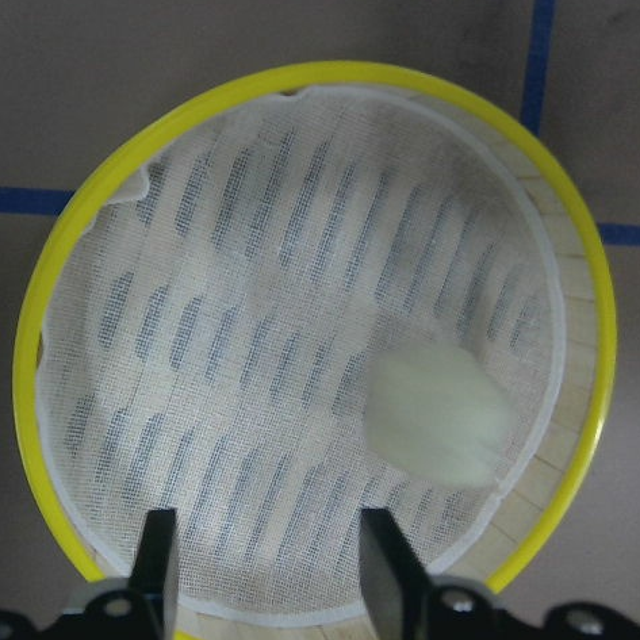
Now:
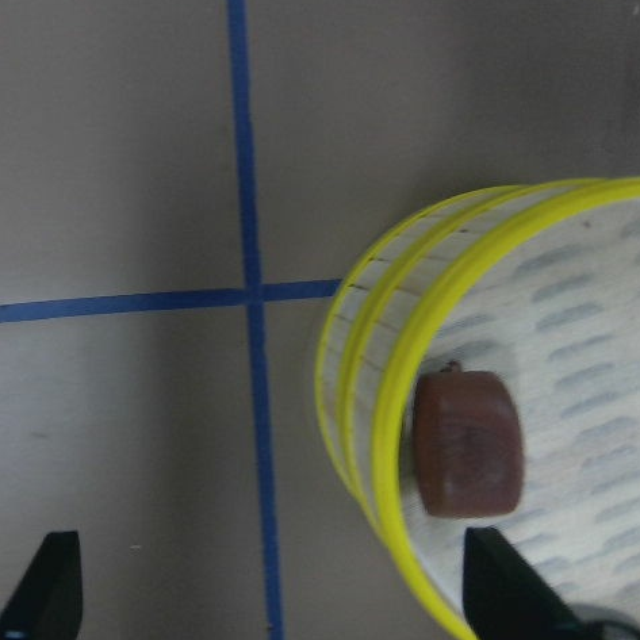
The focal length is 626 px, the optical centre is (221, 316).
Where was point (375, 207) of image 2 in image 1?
[141, 97]
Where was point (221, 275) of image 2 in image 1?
out of view
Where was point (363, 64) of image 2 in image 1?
out of view
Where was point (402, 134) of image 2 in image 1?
out of view
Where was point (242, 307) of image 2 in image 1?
out of view
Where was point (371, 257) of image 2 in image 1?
hidden
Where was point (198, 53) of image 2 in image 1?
out of view
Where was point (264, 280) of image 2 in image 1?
out of view
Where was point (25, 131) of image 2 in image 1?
out of view
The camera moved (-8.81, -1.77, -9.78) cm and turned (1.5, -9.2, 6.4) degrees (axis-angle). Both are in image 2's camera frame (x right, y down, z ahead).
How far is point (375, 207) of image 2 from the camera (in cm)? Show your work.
Match in image 1: (141, 97)
Lens distortion: small
Corrected for the turn = (141, 97) rotated by (-1.5, 9.2, -6.4) degrees = (219, 122)
Disparity in x = 219 - 375 = -156 px
Pixels from centre = 219 - 221 = -2 px
Depth = (focal length × move right - pixels from centre × move ahead) / disparity = (626 × (-8.81) - (-2) × (-9.78)) / (-156) = (-5515.06 - 19.56) / (-156) = -5534.62 / (-156) = 35.5 cm
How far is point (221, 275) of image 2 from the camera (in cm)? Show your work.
Match in image 1: out of view, so can't triangulate
Depth by eye ≈ 35.7 cm
